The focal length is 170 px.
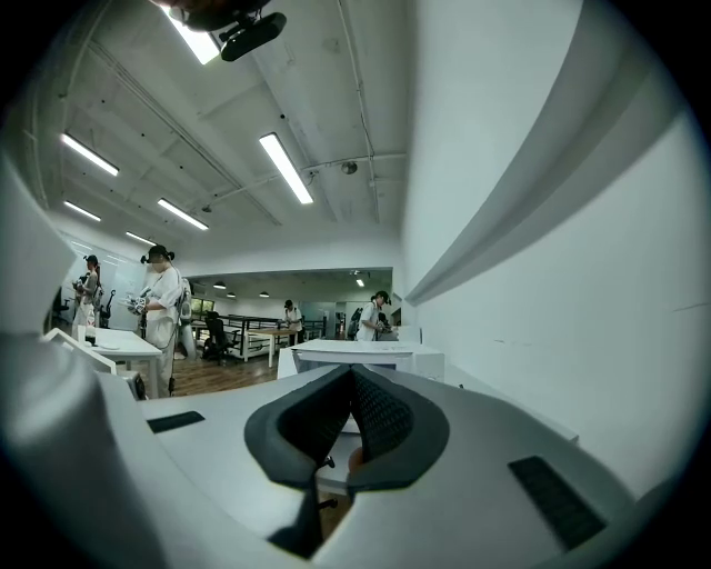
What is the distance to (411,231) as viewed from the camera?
1.95m

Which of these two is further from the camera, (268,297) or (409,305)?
(268,297)

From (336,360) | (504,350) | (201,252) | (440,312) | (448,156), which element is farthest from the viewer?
(201,252)

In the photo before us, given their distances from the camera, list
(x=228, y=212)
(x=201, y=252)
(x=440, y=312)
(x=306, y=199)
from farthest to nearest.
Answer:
1. (x=201, y=252)
2. (x=228, y=212)
3. (x=306, y=199)
4. (x=440, y=312)

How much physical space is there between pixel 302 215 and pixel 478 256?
3.47 metres

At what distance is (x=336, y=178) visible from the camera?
2315 mm

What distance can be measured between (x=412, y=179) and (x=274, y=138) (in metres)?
1.49

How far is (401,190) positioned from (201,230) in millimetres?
6009

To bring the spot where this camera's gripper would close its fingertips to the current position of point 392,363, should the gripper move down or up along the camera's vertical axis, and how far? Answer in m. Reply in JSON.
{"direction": "down", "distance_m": 0.161}

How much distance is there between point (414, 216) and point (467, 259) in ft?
3.11

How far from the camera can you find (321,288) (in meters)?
4.89

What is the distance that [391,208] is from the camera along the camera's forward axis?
9.235ft

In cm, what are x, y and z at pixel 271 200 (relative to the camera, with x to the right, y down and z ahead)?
(-164.2, -162.8, 295.4)

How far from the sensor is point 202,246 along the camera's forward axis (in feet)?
13.56

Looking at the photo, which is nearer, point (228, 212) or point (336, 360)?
point (336, 360)

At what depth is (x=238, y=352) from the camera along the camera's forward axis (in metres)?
3.19

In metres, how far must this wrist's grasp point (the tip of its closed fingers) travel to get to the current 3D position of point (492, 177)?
0.65

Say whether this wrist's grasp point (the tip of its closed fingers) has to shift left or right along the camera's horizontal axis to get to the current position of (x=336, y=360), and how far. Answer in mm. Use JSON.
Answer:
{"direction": "left", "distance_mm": 41}

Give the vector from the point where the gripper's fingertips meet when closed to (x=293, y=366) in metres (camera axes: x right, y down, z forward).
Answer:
(-0.159, 0.178, 0.313)

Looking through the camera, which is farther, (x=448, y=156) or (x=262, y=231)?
(x=262, y=231)

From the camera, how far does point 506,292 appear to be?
568mm

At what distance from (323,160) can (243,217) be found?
276.3cm

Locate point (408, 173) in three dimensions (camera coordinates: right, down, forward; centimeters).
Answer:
(65.5, -131.3, 177.4)

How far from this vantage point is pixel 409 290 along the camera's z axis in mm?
2244

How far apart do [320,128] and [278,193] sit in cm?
157.7

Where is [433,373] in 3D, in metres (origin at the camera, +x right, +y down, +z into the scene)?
(0.206, 0.237, 0.378)

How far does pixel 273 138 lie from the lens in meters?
1.28
